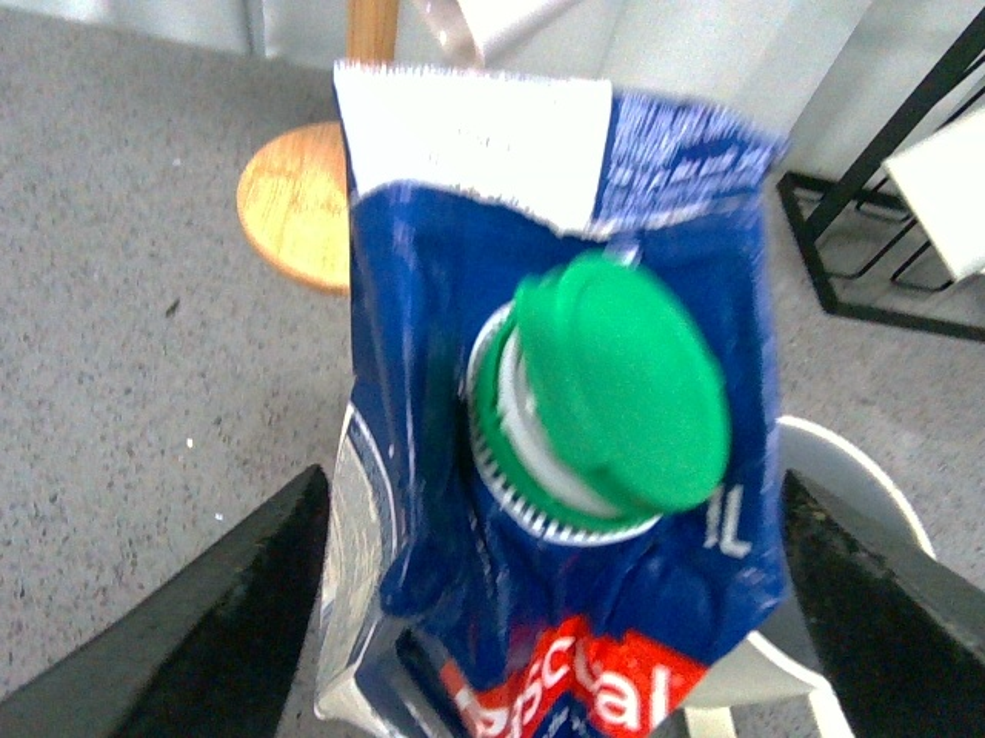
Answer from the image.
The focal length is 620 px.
(1) Vector, fingertips to the milk, camera axes x right, y down, z forward, mm.
Solution: (-14, -27, -29)
